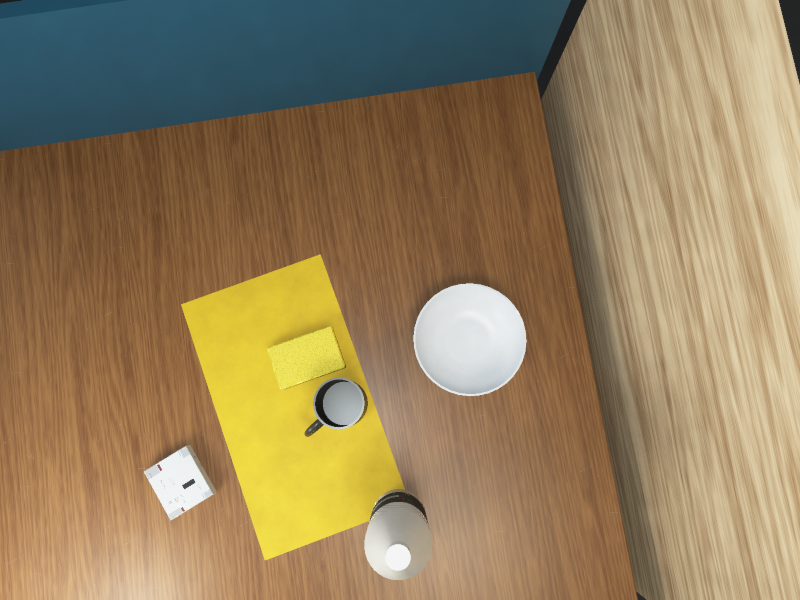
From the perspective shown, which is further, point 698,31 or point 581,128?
point 581,128

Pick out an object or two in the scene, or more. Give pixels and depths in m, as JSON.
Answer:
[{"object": "mug", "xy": [338, 405], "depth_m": 1.183}, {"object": "bottle", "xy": [398, 535], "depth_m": 0.888}]

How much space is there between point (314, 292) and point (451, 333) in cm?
24.1

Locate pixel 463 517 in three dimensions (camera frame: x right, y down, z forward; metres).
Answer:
(0.103, 0.351, 1.161)

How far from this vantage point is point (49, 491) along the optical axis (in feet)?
3.833

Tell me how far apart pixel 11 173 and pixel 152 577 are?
725 millimetres

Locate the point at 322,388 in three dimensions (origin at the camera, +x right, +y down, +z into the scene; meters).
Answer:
(-0.119, 0.136, 1.103)

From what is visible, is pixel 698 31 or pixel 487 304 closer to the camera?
pixel 698 31

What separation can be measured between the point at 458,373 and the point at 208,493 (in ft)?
1.456

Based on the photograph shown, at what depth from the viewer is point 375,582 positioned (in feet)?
3.763

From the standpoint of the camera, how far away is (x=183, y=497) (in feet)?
3.743

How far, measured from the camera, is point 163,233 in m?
1.230

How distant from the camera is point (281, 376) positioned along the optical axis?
46.05 inches

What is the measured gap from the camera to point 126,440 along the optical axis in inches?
46.45

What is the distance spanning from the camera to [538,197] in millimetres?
1238

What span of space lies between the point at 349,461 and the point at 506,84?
2.311 ft

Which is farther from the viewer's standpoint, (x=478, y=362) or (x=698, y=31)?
(x=478, y=362)

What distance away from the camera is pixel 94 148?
4.107ft
